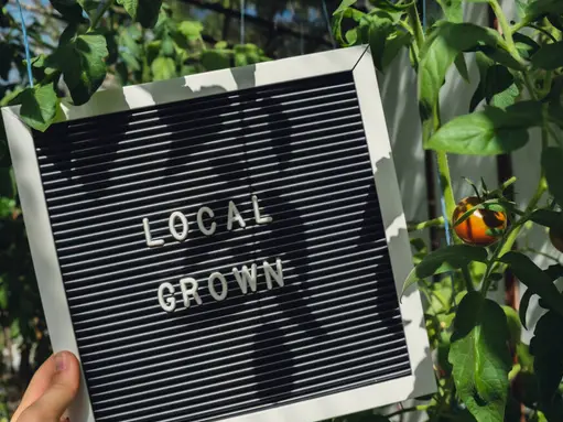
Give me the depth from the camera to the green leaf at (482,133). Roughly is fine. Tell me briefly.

Looks like 31 inches.

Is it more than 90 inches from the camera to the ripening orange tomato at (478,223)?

nope

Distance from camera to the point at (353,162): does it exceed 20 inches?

yep

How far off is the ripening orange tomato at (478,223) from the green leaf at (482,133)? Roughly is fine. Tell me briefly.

Best guess: 12 inches.

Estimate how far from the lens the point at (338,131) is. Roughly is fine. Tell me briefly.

The depth is 42 inches.

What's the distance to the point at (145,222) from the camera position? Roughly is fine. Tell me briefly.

The depth is 40 inches.

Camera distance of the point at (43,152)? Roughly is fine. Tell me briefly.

Estimated at 40 inches.

